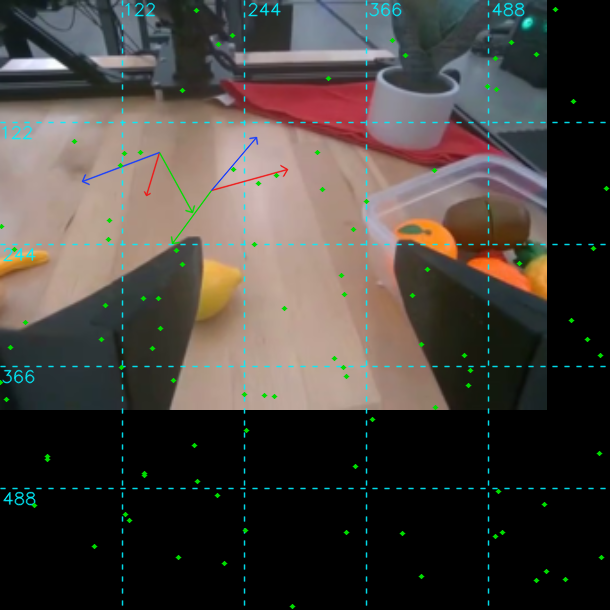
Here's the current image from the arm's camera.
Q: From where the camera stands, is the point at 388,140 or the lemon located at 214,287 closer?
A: lemon located at 214,287
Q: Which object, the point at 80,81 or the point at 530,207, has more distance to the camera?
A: point at 80,81
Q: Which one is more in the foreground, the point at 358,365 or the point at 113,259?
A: point at 358,365
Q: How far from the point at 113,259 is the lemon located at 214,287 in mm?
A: 115
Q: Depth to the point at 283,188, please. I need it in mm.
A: 406
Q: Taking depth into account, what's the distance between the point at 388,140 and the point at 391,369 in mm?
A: 299
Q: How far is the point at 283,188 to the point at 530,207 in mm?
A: 230
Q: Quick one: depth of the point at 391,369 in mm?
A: 255
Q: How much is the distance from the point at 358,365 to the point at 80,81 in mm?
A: 564
